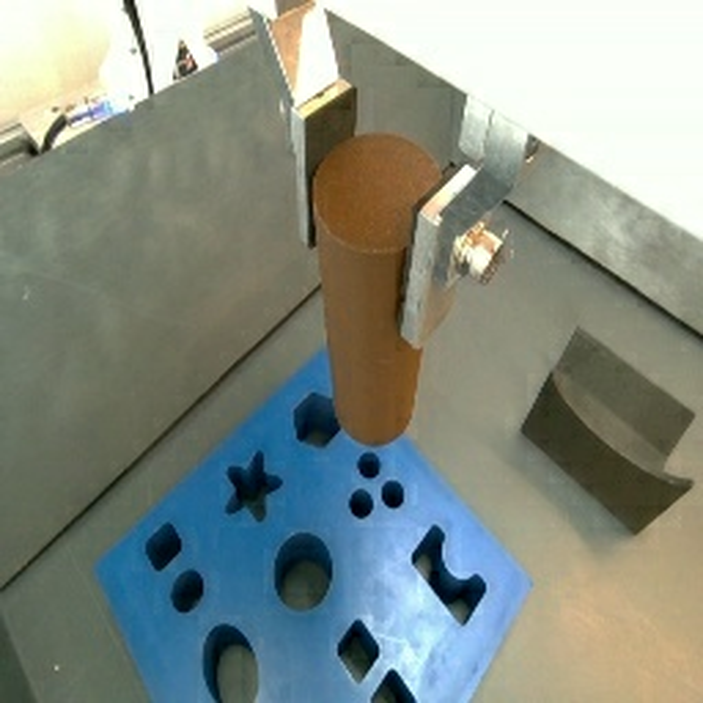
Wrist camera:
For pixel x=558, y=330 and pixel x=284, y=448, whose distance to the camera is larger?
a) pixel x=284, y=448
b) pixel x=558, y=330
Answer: b) pixel x=558, y=330
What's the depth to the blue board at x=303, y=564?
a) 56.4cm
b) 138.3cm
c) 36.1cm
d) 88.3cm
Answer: c) 36.1cm
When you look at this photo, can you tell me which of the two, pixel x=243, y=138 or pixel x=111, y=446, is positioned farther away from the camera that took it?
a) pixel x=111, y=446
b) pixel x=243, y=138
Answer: b) pixel x=243, y=138
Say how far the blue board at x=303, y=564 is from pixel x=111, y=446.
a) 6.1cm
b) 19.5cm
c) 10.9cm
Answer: b) 19.5cm
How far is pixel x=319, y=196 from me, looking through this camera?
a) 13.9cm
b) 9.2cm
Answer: a) 13.9cm
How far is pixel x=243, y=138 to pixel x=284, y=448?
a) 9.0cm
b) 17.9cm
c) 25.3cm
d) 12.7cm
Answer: c) 25.3cm
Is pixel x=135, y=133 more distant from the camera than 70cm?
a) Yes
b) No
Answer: b) No
